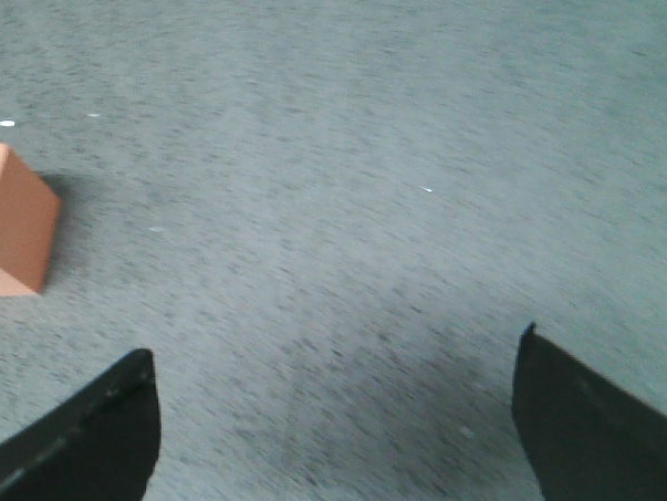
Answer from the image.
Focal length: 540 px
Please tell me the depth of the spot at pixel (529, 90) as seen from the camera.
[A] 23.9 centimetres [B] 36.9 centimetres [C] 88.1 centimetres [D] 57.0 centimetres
[B]

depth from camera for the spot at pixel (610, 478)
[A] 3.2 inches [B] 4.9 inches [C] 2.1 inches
[A]

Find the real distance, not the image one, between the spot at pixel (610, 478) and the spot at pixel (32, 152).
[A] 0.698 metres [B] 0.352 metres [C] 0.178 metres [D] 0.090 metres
[B]

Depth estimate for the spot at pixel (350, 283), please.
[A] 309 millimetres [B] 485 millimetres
[A]

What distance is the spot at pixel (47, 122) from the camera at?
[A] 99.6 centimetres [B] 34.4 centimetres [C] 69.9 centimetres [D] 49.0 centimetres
[B]

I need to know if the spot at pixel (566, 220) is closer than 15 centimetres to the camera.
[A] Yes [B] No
[B]

